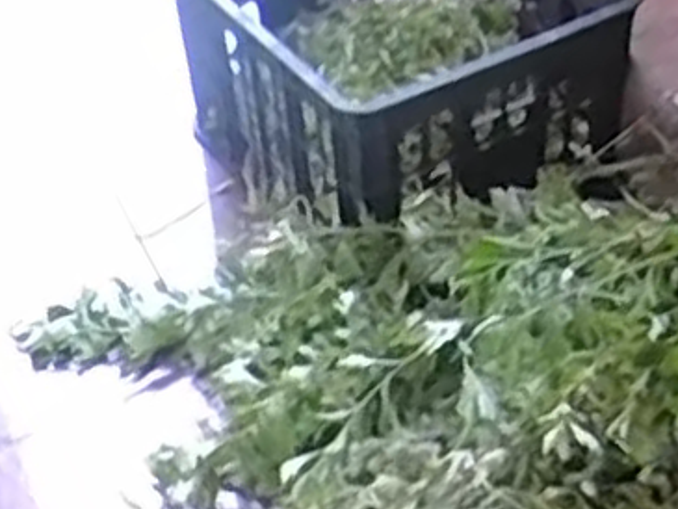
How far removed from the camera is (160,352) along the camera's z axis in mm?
1275

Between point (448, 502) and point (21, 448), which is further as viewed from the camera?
point (21, 448)

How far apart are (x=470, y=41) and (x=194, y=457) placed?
26.85 inches

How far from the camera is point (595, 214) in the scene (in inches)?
44.36

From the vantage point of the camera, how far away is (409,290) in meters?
1.16

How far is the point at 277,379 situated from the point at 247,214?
270 mm

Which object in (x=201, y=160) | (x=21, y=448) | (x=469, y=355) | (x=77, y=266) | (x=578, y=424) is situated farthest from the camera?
(x=201, y=160)

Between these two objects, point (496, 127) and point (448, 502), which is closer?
point (448, 502)

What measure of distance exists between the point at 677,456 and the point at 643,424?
37 millimetres

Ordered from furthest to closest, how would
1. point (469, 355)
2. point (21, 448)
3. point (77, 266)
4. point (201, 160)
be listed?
point (201, 160)
point (77, 266)
point (21, 448)
point (469, 355)

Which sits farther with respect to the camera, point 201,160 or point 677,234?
point 201,160

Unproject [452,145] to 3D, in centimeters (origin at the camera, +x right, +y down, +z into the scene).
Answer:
(12.4, -11.9, 131.5)

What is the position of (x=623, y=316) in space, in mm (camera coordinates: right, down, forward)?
(241, 52, 1032)

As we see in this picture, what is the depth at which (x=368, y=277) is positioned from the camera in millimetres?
1202

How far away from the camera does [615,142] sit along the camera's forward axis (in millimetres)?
1388

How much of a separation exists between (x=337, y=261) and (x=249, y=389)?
157mm

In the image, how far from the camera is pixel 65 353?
4.279ft

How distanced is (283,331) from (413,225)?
191 millimetres

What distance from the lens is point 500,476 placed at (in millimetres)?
987

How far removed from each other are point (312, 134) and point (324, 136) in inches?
0.95

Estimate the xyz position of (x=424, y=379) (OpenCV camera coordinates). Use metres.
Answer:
(0.079, 0.116, 1.122)

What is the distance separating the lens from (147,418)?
124.2 centimetres

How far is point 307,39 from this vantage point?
1.56 m
